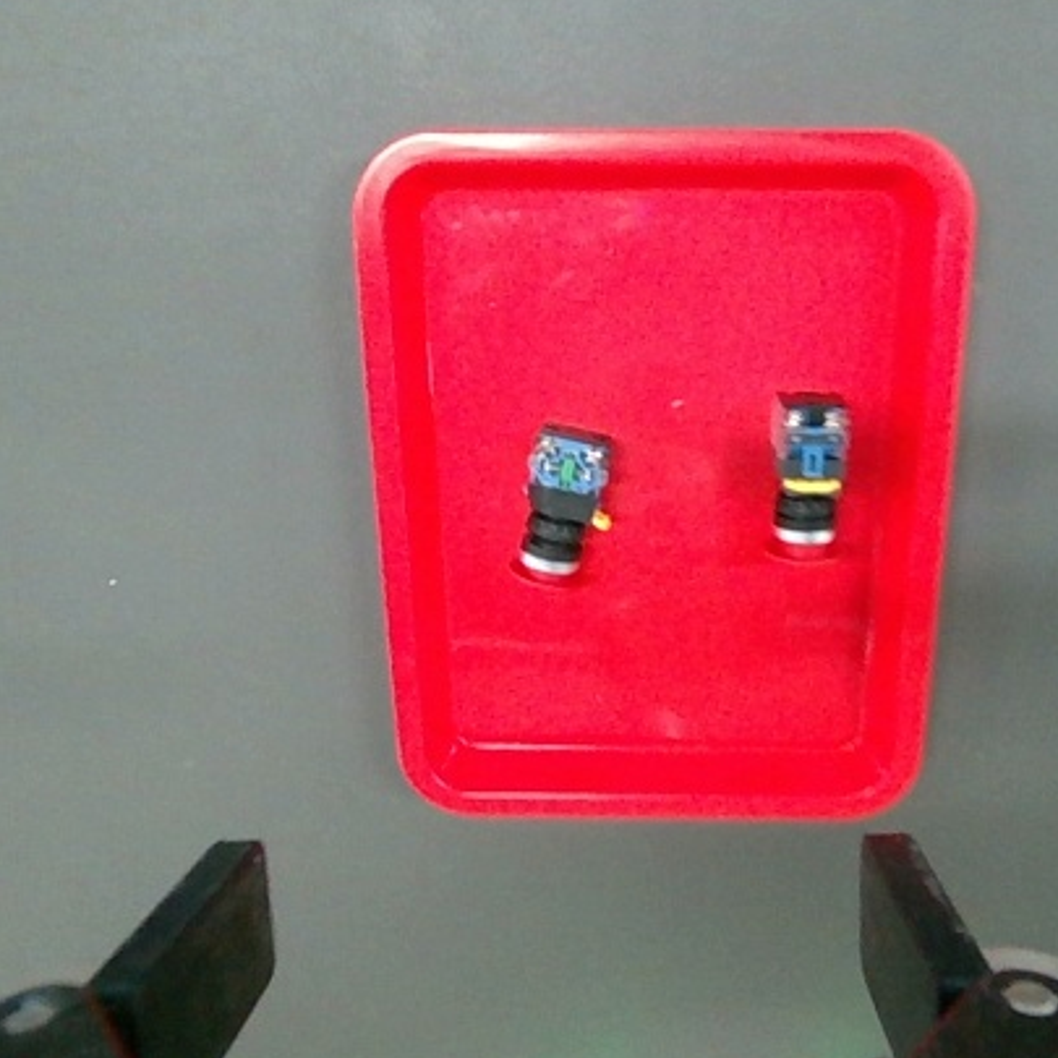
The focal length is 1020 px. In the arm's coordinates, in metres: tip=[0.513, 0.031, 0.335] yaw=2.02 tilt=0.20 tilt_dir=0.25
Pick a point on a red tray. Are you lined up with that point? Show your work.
Red tray: pixel (667, 769)
Spot straight below the gripper: (637, 452)
Error right in the image ≈ 0.012 m
Error up in the image ≈ -0.170 m
Image right, in the arm's axes = (cos(yaw), sin(yaw)) = (cos(2.02), sin(2.02)) = (-0.434, 0.901)
Image up, in the arm's axes = (-sin(yaw), cos(yaw)) = (-0.901, -0.434)
Move = error right × image right + error up × image up = 0.012 × (-0.434, 0.901) + (-0.170) × (-0.901, -0.434) = (0.148, 0.085) m
New position = tip + move = (0.513, 0.031) + (0.148, 0.085) = (0.661, 0.116) m
Length of the move = √(0.148² + 0.085²) = 0.171 m
Lined up (within 0.02 m)? 0.171 ≥ 0.02, so no
